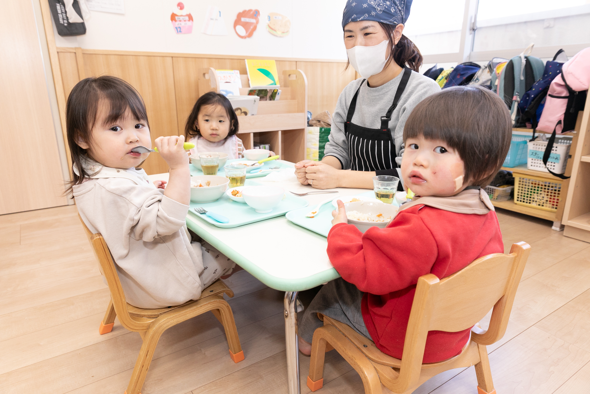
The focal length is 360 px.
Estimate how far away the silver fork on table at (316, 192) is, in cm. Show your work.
Opposite edges: (291, 193), (337, 192)
Physical size ≈ 15.4 cm
Size in the image = √((337 − 291)² + (193 − 192)²) = 46 px
Distance from the camera = focal length × physical size / size in the image = 360 × 15.4 / 46 = 120.5 cm
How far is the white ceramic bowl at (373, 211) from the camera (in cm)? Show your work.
Opposite edges: (346, 213), (398, 208)
Physical size ≈ 13.2 cm
Size in the image = √((398 − 346)² + (213 − 208)²) = 52 px
Distance from the camera = focal length × physical size / size in the image = 360 × 13.2 / 52 = 91.4 cm
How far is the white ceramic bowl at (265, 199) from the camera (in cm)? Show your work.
Opposite edges: (241, 192), (284, 192)
Physical size ≈ 11.5 cm
Size in the image = 284 − 241 = 43 px
Distance from the camera = focal length × physical size / size in the image = 360 × 11.5 / 43 = 96.3 cm
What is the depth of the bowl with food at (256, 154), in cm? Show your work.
Opposite edges: (243, 153), (269, 152)
Physical size ≈ 12.0 cm
Size in the image = √((269 − 243)² + (153 − 152)²) = 26 px
Distance from the camera = focal length × physical size / size in the image = 360 × 12.0 / 26 = 166.2 cm
